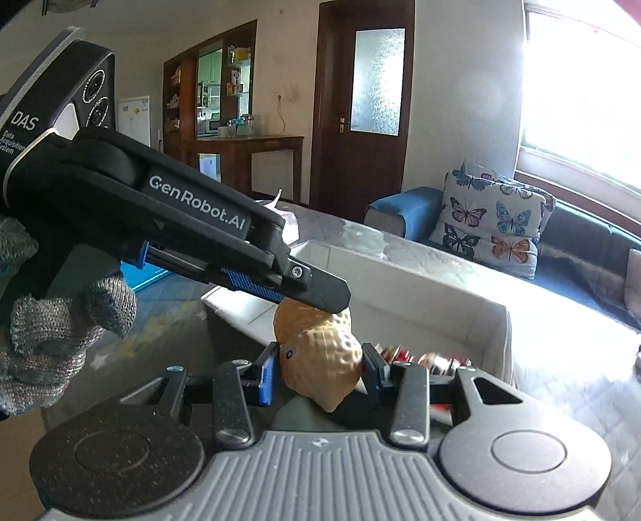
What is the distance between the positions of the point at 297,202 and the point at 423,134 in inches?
51.19

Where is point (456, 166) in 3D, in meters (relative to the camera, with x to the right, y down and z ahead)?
(0.922, -0.731, 1.737)

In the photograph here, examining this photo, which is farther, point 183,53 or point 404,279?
point 183,53

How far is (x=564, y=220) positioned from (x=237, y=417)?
75.52 inches

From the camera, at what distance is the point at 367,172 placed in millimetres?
2335

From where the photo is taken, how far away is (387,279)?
1.216ft

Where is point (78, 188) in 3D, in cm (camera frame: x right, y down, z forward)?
(-8.1, -3.0, 7.1)

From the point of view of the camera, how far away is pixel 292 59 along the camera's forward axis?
83.90 inches

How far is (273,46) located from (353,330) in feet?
9.682

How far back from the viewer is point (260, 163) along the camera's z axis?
107.75 inches

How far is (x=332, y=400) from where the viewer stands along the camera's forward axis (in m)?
0.122

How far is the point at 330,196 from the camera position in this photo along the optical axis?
8.617 feet

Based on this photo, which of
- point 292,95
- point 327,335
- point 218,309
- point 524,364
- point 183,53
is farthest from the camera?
point 183,53

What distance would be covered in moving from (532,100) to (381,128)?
140.5cm

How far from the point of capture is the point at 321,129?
2288 millimetres

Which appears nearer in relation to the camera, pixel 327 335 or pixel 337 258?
pixel 327 335

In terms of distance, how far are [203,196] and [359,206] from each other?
2460 mm

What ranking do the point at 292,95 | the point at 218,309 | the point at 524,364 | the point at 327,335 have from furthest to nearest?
the point at 292,95 > the point at 524,364 > the point at 218,309 > the point at 327,335

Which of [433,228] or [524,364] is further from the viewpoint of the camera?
[433,228]

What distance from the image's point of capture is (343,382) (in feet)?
0.397

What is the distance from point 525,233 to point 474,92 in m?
1.006

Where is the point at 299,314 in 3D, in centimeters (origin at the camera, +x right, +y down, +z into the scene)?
(-1.0, 1.9, 14.8)

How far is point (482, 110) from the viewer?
1.488 metres
